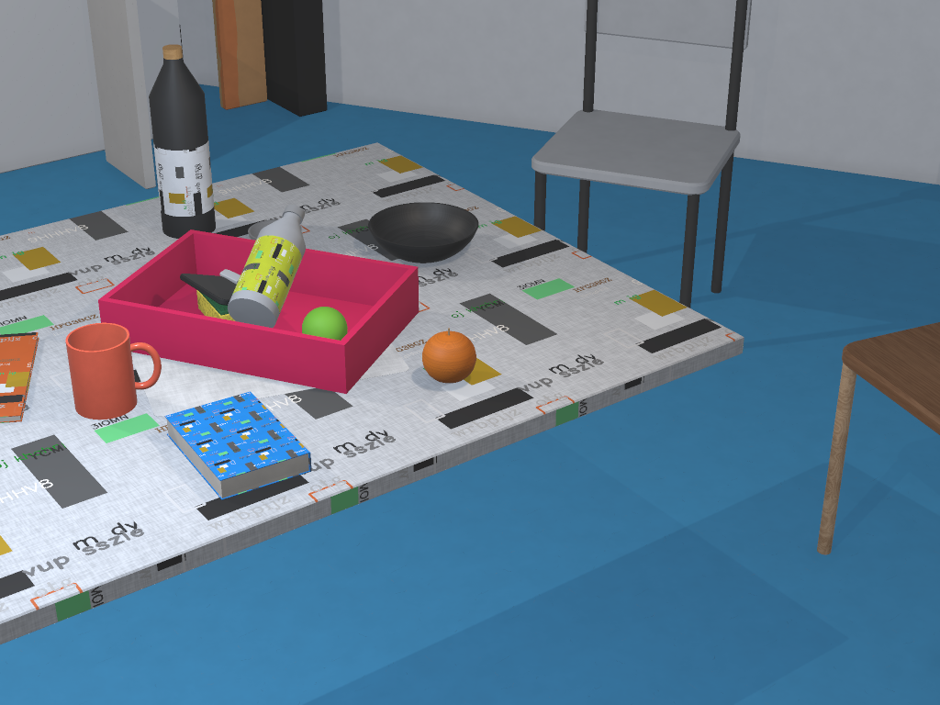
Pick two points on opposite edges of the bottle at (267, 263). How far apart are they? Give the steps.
Real span ≈ 6.8 cm
Edges: (249, 256), (295, 275)
Span in the image = √((295 − 249)² + (275 − 256)²) = 50 px
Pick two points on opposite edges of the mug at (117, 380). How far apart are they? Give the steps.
Real span ≈ 12.5 cm
Edges: (109, 323), (122, 415)
Span in the image = √((122 − 109)² + (415 − 323)²) = 93 px
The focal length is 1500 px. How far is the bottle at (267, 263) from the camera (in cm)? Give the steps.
Distance = focal length × real span / span in the image = 1500 × 6.8 / 50 = 204.0 cm
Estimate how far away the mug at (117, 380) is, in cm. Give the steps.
Distance = focal length × real span / span in the image = 1500 × 12.5 / 93 = 201.6 cm
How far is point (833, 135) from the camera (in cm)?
476.4
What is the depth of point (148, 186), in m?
4.66
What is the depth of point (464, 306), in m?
2.26
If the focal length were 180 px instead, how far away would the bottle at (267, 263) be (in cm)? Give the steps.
Distance = focal length × real span / span in the image = 180 × 6.8 / 50 = 24.5 cm
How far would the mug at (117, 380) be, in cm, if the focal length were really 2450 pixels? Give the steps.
Distance = focal length × real span / span in the image = 2450 × 12.5 / 93 = 329.3 cm
